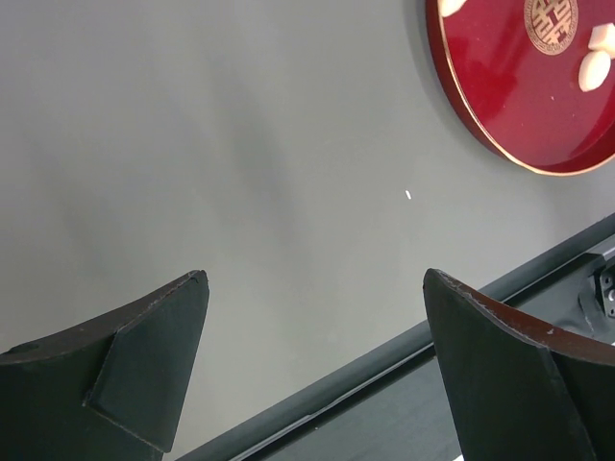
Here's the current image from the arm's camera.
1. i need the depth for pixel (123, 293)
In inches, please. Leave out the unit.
10.1
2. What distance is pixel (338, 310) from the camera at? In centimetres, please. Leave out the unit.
31.7
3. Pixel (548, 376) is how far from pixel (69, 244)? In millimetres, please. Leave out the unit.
264
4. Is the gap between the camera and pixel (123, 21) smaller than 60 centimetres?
Yes.
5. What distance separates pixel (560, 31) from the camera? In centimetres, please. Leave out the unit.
35.9
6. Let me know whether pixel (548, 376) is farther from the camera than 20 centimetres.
No.
